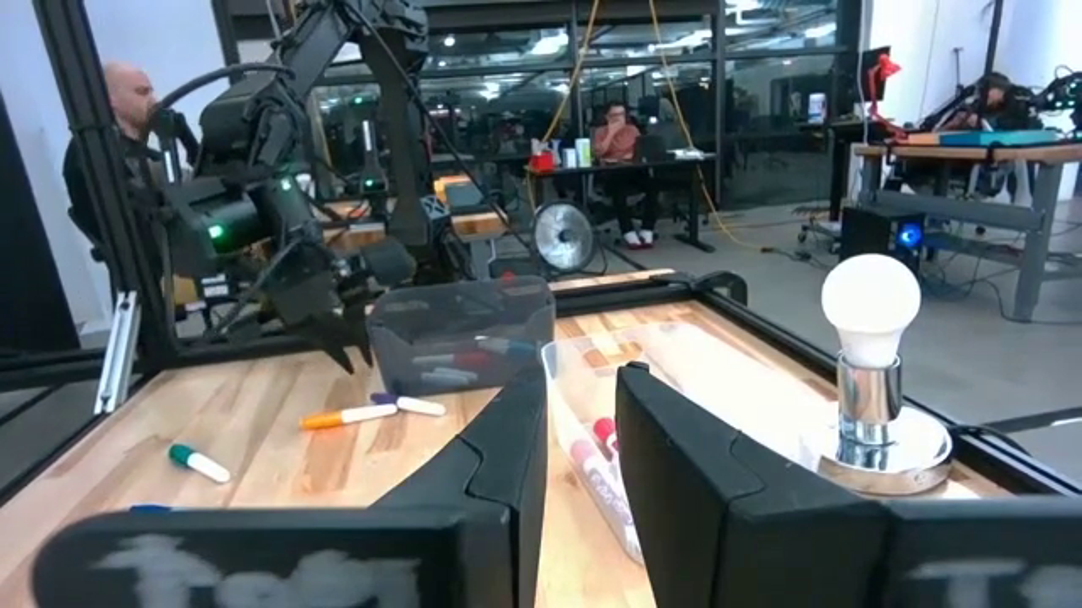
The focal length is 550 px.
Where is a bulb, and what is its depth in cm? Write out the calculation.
Position in the image: (869, 286)
Opposite edges: (843, 352), (890, 257)
Apparent span = √((890 - 843)² + (352 - 257)²) = 106 px
Actual span ≈ 7.1 cm
Depth = focal length · actual span / apparent span = 550 · 7.1 / 106 = 36.8 cm
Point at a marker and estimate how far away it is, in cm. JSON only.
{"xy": [186, 456], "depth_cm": 46.9}
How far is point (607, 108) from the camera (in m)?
3.684
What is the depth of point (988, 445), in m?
0.382
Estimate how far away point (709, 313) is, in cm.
74.7
